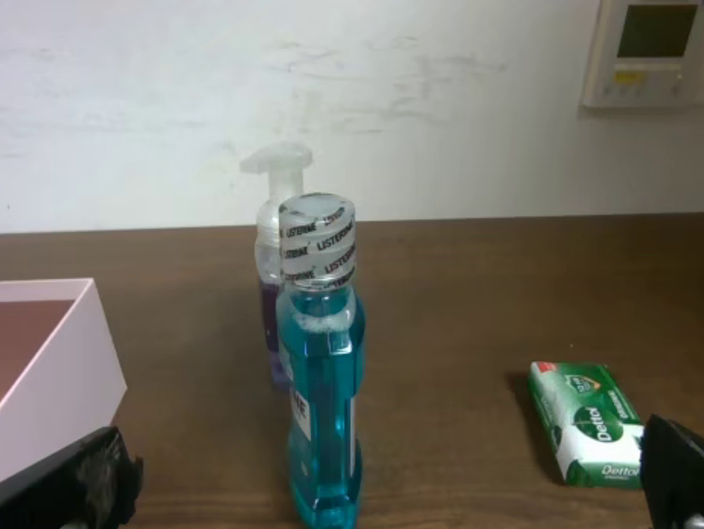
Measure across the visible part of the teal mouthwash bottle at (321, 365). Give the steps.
Real size ~ 3.4 cm
Edge pixels: (284, 365), (363, 365)
Size in pixels = 363 - 284 = 79 px
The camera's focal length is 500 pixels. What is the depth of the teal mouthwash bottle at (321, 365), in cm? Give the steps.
Distance from the camera = focal length * real size / size in pixels = 500 * 3.4 / 79 = 21.5 cm
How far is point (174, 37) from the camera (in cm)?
51.9
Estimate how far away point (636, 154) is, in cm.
64.3
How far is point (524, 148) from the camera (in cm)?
62.2
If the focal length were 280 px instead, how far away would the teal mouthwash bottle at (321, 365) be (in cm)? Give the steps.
Distance from the camera = focal length * real size / size in pixels = 280 * 3.4 / 79 = 12.1 cm
